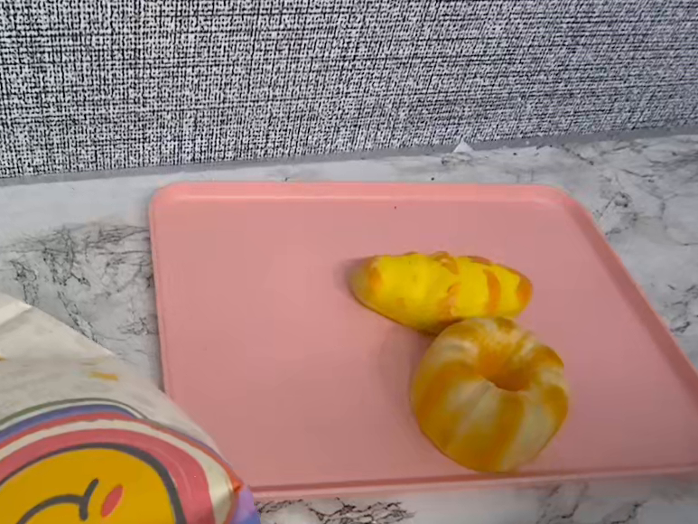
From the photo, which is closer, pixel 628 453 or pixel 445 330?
pixel 445 330

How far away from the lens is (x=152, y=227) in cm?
45.5

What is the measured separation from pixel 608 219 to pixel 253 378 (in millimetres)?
391

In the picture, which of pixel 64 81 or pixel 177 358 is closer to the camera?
pixel 177 358

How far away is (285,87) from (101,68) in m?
0.163

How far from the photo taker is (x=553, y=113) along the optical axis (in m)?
0.730

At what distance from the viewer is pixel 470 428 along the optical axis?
1.253 ft

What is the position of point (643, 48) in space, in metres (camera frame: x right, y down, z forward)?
(0.265, -0.182, 0.730)

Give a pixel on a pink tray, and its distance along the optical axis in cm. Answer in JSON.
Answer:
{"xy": [239, 333], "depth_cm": 41.2}

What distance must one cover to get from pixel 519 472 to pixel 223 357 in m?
0.197

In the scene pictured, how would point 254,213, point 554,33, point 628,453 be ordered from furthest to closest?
point 554,33 → point 254,213 → point 628,453

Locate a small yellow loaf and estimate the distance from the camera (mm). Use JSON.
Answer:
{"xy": [442, 285], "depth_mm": 453}

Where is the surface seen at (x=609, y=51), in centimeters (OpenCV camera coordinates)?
(23.1, -17.8, 71.4)

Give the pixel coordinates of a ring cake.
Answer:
[490,394]

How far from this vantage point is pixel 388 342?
0.448 m

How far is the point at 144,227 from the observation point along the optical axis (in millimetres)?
465

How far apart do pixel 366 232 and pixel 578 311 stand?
17.1 centimetres

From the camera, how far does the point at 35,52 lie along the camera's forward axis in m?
0.449

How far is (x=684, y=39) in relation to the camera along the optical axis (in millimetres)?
749

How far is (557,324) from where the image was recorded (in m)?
0.520
